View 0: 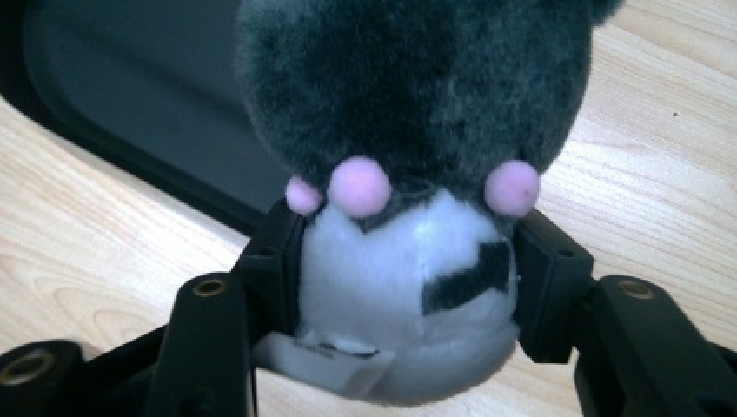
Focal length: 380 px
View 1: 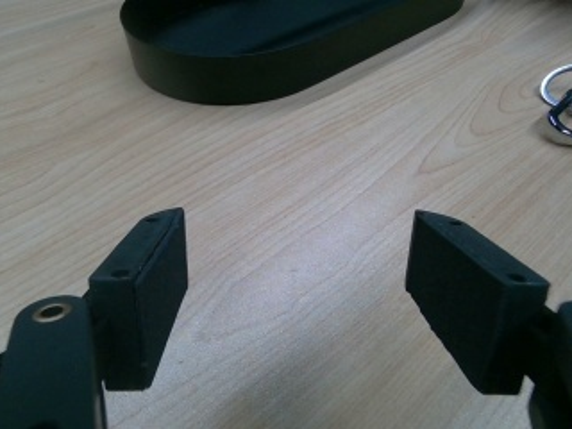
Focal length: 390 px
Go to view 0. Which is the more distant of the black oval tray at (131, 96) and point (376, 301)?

The black oval tray at (131, 96), by depth.

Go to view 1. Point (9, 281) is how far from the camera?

It's 0.152 m away.

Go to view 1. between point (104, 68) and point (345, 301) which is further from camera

Point (104, 68) is deeper.

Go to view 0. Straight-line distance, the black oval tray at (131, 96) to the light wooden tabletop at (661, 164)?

0.306 m or so.

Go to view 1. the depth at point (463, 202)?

The depth is 0.181 m.

